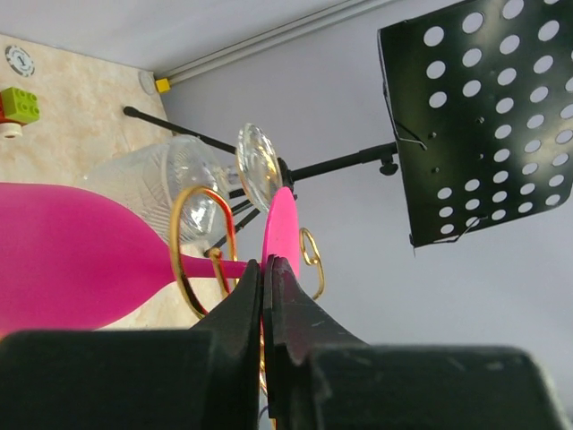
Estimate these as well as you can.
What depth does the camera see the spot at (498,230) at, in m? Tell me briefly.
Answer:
Relative to the camera, the spot at (498,230) sits at a depth of 0.847m.
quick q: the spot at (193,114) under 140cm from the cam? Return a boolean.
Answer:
true
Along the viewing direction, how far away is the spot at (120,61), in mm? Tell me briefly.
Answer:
The z-distance from the camera to the spot at (120,61) is 721mm.
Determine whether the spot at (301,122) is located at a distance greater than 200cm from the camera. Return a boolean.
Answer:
false
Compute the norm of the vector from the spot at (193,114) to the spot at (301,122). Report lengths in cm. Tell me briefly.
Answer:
Measured in 3D, the distance from the spot at (193,114) to the spot at (301,122) is 26.2cm.
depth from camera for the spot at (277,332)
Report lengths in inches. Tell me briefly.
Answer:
The camera is separated from the spot at (277,332) by 3.1in.
